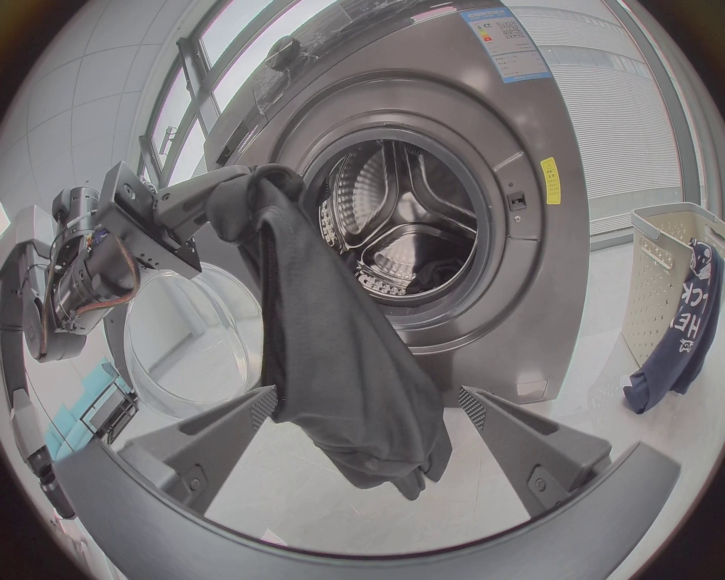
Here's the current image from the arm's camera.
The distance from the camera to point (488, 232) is 220 mm.
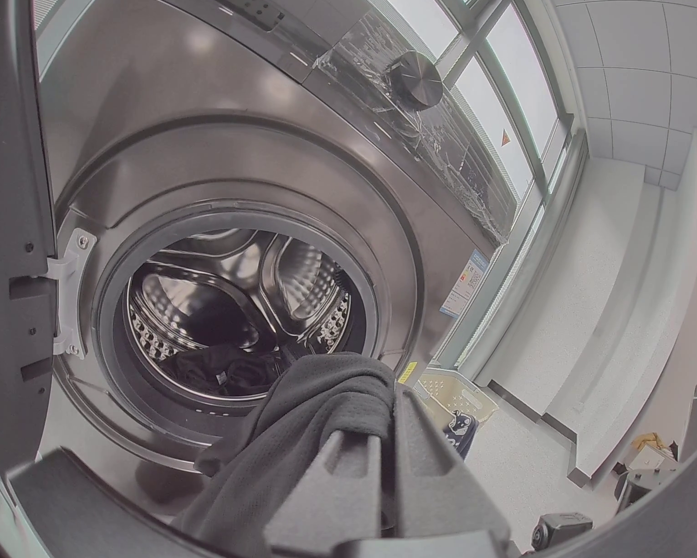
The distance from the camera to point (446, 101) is 209 mm.
